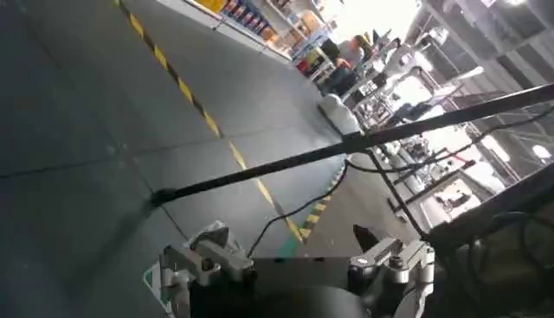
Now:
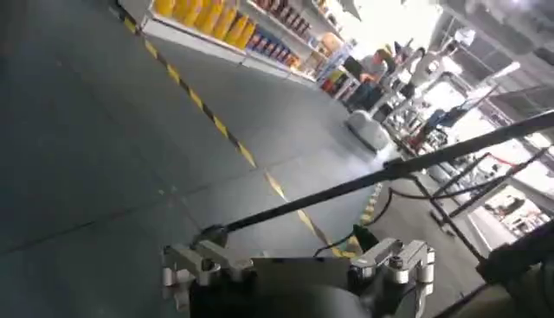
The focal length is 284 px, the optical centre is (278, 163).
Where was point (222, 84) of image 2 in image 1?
[192, 47]
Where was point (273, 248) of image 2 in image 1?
[229, 217]
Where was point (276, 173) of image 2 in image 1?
[241, 144]
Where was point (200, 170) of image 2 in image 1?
[158, 132]
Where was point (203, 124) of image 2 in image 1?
[166, 85]
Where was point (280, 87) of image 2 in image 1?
[254, 60]
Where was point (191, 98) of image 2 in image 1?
[155, 55]
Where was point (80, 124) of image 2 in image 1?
[16, 62]
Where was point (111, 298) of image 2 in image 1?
[40, 254]
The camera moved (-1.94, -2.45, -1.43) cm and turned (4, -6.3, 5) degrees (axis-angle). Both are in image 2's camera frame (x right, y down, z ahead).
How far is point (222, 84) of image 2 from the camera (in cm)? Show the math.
In image 1: (192, 47)
Lens distortion: small
With the camera's turn undone = (192, 47) rotated by (-4, 6.3, -5) degrees = (218, 78)
Shift in y = 78 − 84 = -6 px, too small to triangulate
Depth ≈ 138.3 cm
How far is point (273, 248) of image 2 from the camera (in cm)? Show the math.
In image 1: (229, 217)
Lens distortion: small
With the camera's turn undone = (229, 217) rotated by (-4, 6.3, -5) degrees = (266, 240)
Shift in y = 240 − 248 = -8 px, too small to triangulate
Depth ≈ 77.4 cm
